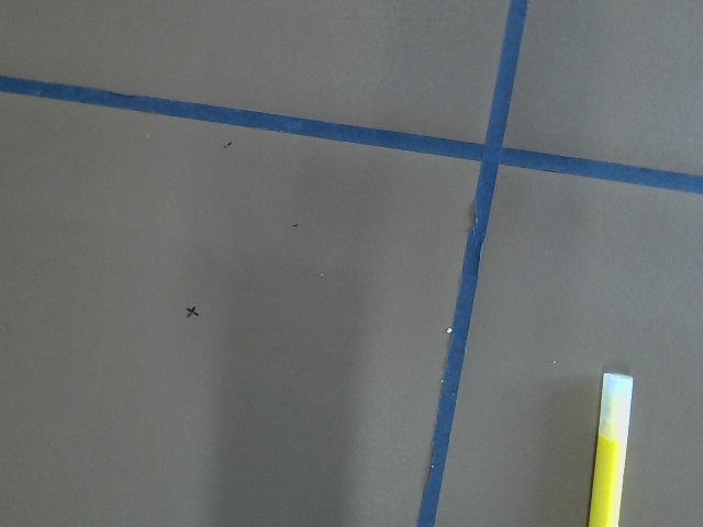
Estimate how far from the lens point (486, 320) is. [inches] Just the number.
12
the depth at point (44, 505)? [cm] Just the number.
33
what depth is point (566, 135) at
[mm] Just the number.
297
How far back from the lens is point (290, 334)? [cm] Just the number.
32
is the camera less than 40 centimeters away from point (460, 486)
Yes.
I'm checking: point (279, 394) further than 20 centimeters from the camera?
Yes.
